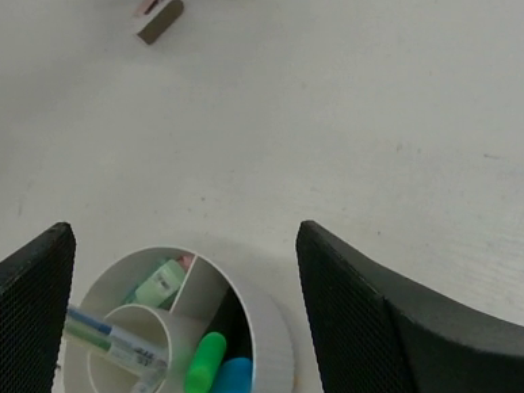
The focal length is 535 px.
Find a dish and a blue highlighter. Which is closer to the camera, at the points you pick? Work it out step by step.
Dish: at (278, 329), depth ≈ 35.8 cm
Blue highlighter: at (231, 389), depth ≈ 29.9 cm
Depths: 29.9 < 35.8
Closer to the camera: blue highlighter
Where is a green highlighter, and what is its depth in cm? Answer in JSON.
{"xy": [207, 365], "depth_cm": 29.9}
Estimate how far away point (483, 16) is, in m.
0.41
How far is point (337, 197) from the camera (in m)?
0.42
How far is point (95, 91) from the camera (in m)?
0.60
